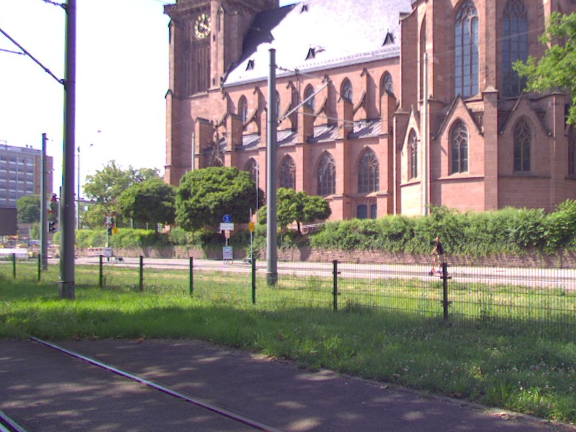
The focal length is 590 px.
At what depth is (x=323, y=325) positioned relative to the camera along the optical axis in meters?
10.2

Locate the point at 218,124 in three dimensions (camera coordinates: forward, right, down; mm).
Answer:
(74393, -8145, -10820)

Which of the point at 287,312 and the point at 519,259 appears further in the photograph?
the point at 519,259

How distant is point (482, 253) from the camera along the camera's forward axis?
3244cm

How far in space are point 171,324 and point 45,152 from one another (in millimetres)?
26371

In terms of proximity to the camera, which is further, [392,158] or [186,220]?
[392,158]

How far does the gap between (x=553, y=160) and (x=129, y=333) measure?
3675 centimetres

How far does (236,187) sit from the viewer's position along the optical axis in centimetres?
5164

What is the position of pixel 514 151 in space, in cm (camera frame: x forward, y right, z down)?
(3996, 1608, -451)

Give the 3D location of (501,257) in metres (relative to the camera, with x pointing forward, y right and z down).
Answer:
(31.71, 12.03, 2.26)

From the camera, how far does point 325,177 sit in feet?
201

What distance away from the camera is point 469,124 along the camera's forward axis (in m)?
40.6

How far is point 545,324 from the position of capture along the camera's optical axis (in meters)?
9.05

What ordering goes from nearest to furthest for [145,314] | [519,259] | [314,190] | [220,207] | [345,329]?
[345,329] < [145,314] < [519,259] < [220,207] < [314,190]

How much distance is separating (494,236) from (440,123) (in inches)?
511

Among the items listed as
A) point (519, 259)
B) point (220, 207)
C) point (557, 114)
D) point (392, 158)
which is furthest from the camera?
point (392, 158)

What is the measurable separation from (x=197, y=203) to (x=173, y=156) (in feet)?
105

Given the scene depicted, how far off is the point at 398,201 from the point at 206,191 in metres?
16.6

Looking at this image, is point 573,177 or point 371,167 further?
point 371,167

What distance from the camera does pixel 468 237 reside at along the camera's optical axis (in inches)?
1316

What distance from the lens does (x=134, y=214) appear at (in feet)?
195

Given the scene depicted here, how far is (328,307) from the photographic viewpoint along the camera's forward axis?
13554 millimetres

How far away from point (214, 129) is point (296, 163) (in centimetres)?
1874
